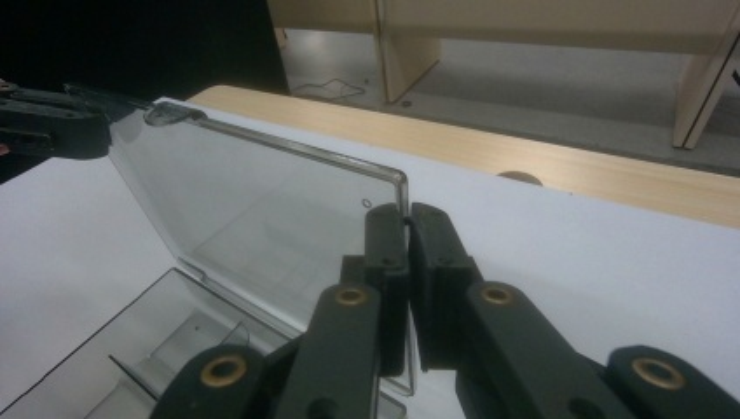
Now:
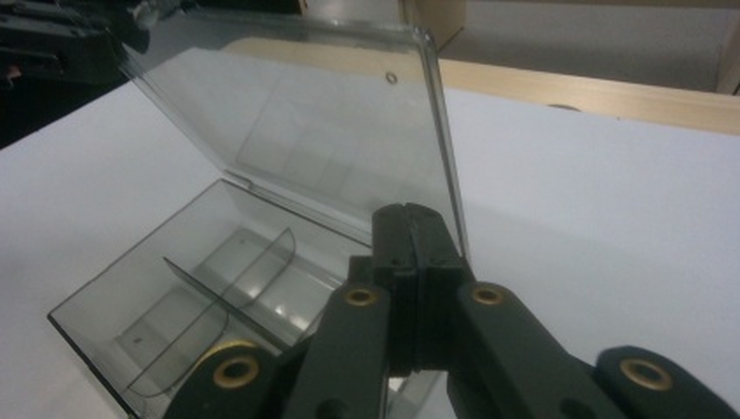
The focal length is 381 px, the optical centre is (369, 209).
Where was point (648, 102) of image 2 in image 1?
[601, 170]
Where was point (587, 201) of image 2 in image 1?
[539, 286]
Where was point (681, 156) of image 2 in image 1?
[628, 237]
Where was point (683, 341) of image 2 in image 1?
out of view
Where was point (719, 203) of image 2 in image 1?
[662, 290]
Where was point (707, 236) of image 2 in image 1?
[651, 328]
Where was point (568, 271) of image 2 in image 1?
hidden
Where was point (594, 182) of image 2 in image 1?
[546, 264]
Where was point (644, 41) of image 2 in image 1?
[609, 77]
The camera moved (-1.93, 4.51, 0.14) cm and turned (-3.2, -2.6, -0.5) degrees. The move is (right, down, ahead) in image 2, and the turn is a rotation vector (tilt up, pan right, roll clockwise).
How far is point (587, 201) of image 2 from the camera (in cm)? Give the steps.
Same point in image 1: (539, 286)
Lens distortion: small
With the camera's turn undone = (539, 286) rotated by (3.2, 2.6, 0.5) degrees = (558, 267)
Parallax in y = 267 - 201 = 66 px
Pixels from centre = 267 - 209 = 58 px
Depth = (focal length · move down - pixels from centre · move ahead) / parallax = (381 · 4.51 - 58 · 0.14) / 66 = (1718.31 - 8.12) / 66 = 1710.19 / 66 = 25.9 cm
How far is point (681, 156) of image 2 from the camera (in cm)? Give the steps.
Same point in image 1: (628, 237)
Lens distortion: small
With the camera's turn undone = (628, 237) rotated by (3.2, 2.6, 0.5) degrees = (653, 219)
Parallax in y = 219 - 156 = 63 px
Pixels from centre = 219 - 209 = 10 px
Depth = (focal length · move down - pixels from centre · move ahead) / parallax = (381 · 4.51 - 10 · 0.14) / 63 = (1718.31 - 1.4) / 63 = 1716.91 / 63 = 27.3 cm
